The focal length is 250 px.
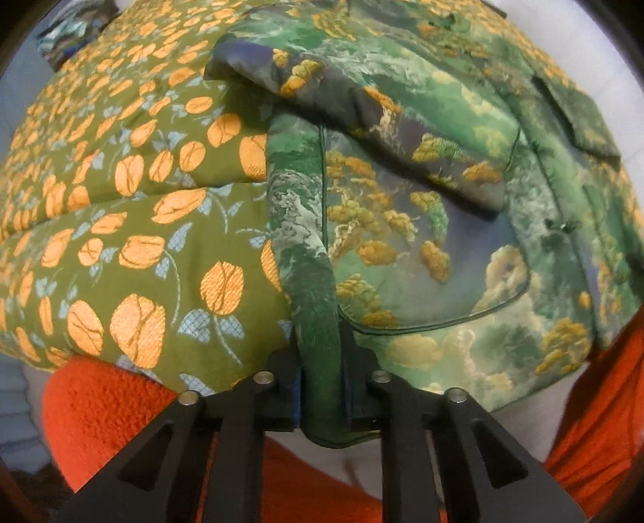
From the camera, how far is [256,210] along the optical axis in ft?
0.518

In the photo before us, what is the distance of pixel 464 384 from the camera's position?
0.110 metres

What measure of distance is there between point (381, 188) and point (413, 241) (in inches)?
1.37

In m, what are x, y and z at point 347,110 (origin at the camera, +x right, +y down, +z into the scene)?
(0.017, -0.099, 0.135)

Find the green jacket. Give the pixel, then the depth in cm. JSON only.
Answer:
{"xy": [423, 209], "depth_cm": 13.2}

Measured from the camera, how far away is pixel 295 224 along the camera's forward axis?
118 millimetres

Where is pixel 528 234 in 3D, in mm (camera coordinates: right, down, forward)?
(155, -24, 134)

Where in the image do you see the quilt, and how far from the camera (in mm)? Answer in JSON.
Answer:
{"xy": [120, 225], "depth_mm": 149}

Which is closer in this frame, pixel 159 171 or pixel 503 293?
pixel 503 293

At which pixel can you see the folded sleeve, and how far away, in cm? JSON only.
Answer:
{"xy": [362, 133], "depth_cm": 13.9}

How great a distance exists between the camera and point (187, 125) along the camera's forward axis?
7.01 inches

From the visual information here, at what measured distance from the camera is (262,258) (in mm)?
145

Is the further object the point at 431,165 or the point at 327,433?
the point at 431,165

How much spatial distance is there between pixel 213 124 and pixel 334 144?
119mm

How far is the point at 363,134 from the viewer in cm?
13.9

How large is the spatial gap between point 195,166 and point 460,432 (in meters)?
0.222

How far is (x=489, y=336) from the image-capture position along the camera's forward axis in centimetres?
11.5

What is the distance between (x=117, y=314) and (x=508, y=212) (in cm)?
27.3

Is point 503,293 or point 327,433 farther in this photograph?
point 503,293

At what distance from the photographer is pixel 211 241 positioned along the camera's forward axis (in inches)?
5.76
